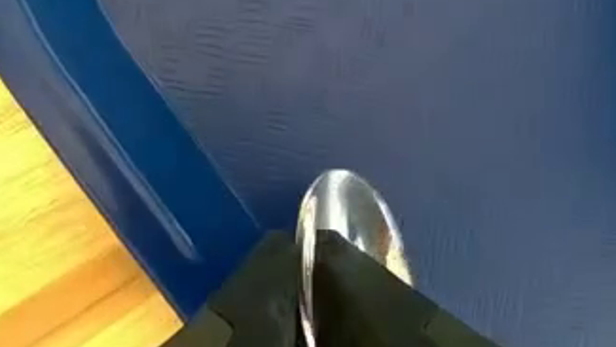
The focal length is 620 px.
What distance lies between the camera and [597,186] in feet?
0.494

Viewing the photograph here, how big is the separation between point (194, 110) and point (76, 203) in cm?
3.0

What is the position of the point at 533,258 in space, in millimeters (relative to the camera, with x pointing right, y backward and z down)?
(51, -146, 19)

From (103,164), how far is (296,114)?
4.5 centimetres

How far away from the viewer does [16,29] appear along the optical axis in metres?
0.096

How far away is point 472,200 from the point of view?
142 mm

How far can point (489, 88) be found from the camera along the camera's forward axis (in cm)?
14.2

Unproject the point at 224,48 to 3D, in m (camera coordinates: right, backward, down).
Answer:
(-0.018, -0.127, -0.026)

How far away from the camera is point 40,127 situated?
100 millimetres

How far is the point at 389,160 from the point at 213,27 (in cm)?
4.8

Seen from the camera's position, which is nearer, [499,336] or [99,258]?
[99,258]

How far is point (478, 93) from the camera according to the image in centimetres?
14.1

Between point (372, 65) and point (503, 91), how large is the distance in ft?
0.102

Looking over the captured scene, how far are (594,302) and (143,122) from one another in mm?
111

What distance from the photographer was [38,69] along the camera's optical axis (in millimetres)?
97

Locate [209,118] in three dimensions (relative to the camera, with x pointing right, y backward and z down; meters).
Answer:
(-0.021, -0.127, -0.012)

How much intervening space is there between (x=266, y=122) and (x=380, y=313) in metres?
0.063

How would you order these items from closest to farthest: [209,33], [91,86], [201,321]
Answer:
[201,321], [91,86], [209,33]

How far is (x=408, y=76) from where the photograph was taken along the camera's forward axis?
138 millimetres

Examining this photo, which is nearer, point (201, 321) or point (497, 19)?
point (201, 321)

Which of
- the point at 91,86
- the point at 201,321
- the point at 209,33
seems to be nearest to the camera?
the point at 201,321

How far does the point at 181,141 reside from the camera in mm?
122
